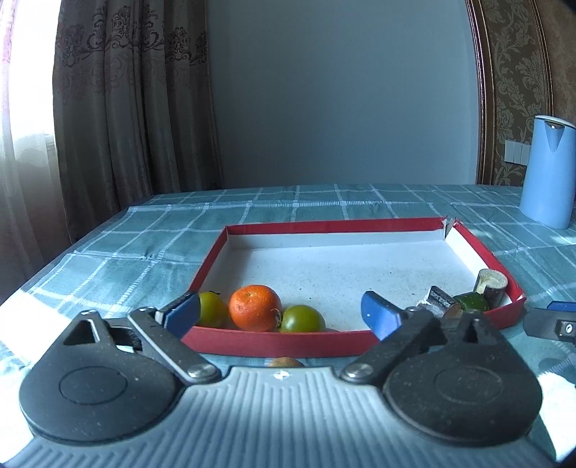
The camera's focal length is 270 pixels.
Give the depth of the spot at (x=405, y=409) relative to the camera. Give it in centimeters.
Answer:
It's 4.2 centimeters away.
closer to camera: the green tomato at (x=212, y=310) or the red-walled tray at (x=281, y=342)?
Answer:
That's the red-walled tray.
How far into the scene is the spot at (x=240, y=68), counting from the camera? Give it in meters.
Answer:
Depth: 1.107 meters.
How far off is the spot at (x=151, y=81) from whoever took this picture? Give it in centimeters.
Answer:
It's about 79.7 centimeters away.
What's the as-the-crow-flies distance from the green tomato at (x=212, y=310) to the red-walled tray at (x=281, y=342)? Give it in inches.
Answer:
It comes to 2.6 inches.
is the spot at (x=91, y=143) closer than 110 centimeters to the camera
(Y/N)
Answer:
Y
